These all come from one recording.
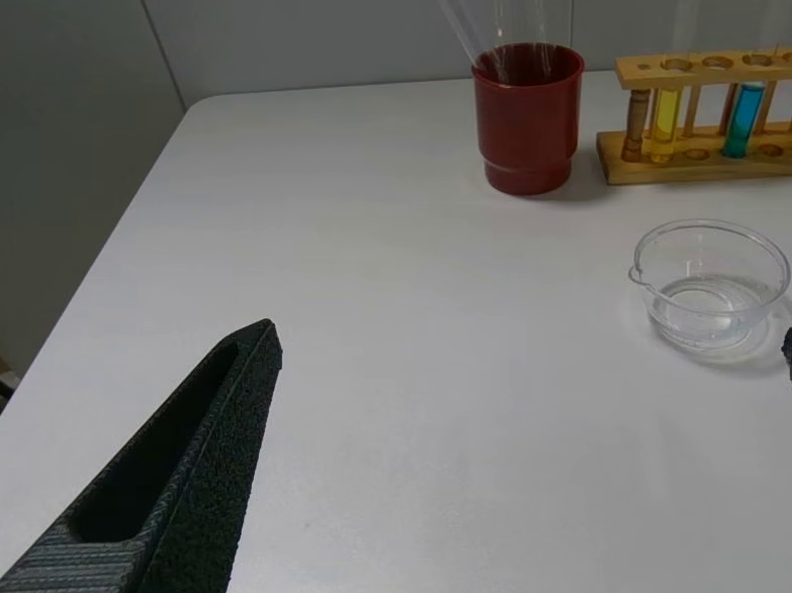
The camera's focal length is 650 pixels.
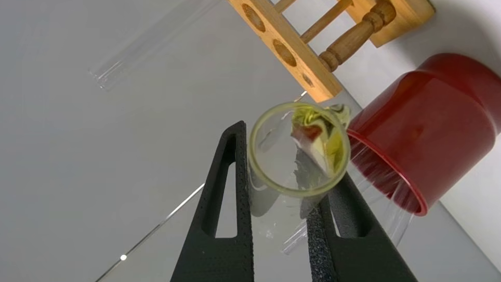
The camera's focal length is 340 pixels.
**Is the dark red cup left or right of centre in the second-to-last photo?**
right

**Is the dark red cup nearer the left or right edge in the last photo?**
right

